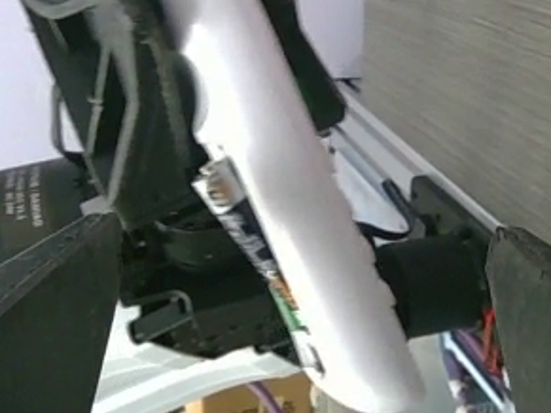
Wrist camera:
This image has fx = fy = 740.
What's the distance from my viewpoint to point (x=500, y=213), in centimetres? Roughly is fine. approximately 46 cm
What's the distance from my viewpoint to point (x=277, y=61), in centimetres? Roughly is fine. approximately 15 cm
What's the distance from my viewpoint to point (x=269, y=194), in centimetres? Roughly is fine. approximately 16 cm
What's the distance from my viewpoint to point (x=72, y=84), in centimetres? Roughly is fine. approximately 23 cm
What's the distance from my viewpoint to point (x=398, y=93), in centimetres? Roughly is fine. approximately 58 cm
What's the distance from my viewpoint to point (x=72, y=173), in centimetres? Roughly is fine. approximately 30 cm
